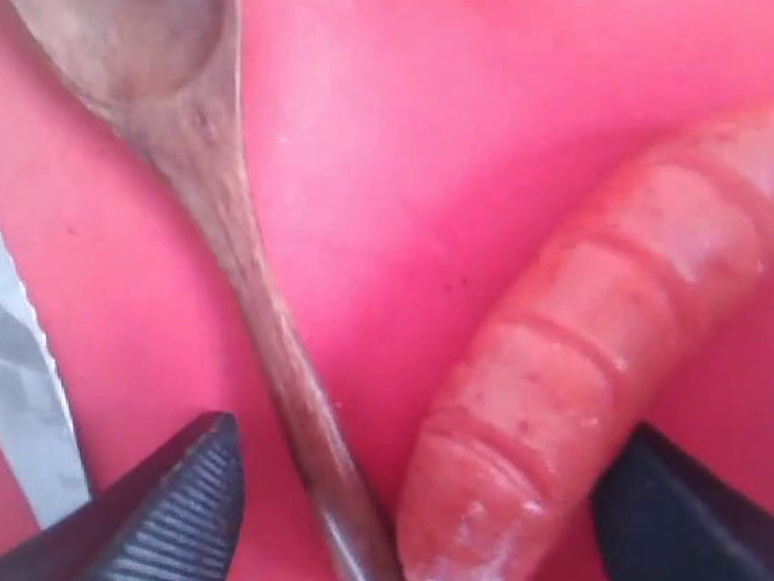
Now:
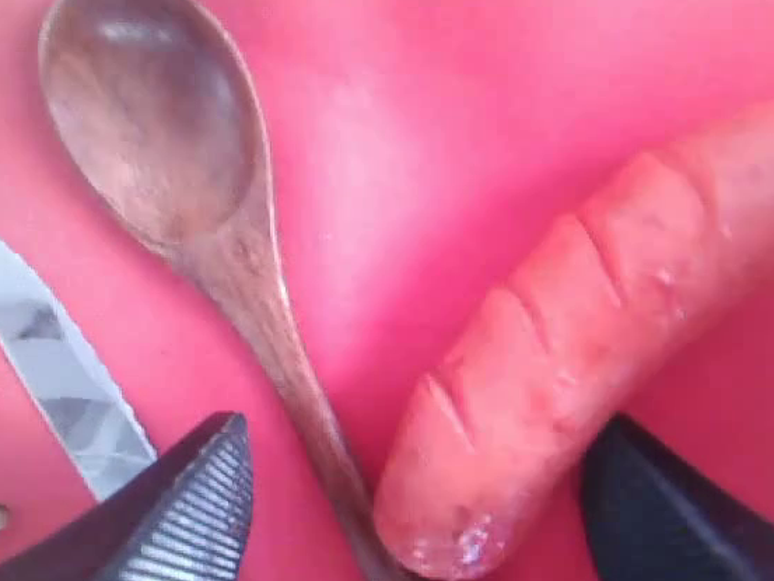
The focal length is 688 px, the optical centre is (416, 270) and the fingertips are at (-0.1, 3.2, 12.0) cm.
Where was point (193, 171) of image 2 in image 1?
[149, 28]
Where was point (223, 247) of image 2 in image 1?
[178, 114]
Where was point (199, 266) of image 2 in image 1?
[148, 134]
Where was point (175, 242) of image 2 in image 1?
[122, 105]
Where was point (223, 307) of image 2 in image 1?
[172, 182]
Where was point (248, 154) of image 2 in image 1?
[216, 15]
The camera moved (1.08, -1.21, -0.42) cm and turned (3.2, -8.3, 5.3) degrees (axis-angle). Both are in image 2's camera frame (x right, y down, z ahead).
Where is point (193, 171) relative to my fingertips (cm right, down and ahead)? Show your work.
In image 1: (149, 28)
Lens distortion: small
Corrected for the turn = (149, 28) rotated by (-3.2, 8.3, -5.3) degrees = (244, 100)
Disparity in y = 100 − 171 = -71 px
Pixels from centre = 100 − 270 = -170 px
Depth = (focal length × move down − pixels from centre × move ahead) ÷ disparity = (688 × (-1.21) − (-170) × (-0.42)) ÷ (-71) = (-832.48 − 71.4) ÷ (-71) = -903.88 ÷ (-71) = 12.7 cm
Right of the camera = (x − centre x) × depth ÷ focal length = (193 − 416) × 12.7 ÷ 688 = -4.1 cm
Down from the camera = (y − centre y) × depth ÷ focal length = (171 − 270) × 12.7 ÷ 688 = -1.8 cm
Offset = (right, down, depth) − fingertips = (-4.1, -1.8, 12.7) − (-0.1, 3.2, 12.0) = (-4.0, -5.0, 0.7) cm
Between the fingers? no
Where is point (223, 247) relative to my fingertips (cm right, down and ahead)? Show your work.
In image 1: (178, 114)
Lens distortion: small
Corrected for the turn = (178, 114) rotated by (-3.2, 8.3, -5.3) degrees = (276, 176)
Disparity in y = 176 − 247 = -71 px
Pixels from centre = 176 − 270 = -94 px
Depth = (focal length × move down − pixels from centre × move ahead) ÷ disparity = (688 × (-1.21) − (-94) × (-0.42)) ÷ (-71) = (-832.48 − 39.48) ÷ (-71) = -871.96 ÷ (-71) = 12.3 cm
Right of the camera = (x − centre x) × depth ÷ focal length = (223 − 416) × 12.3 ÷ 688 = -3.5 cm
Down from the camera = (y − centre y) × depth ÷ focal length = (247 − 270) × 12.3 ÷ 688 = -0.4 cm
Offset = (right, down, depth) − fingertips = (-3.5, -0.4, 12.3) − (-0.1, 3.2, 12.0) = (-3.4, -3.6, 0.3) cm
Between the fingers? no
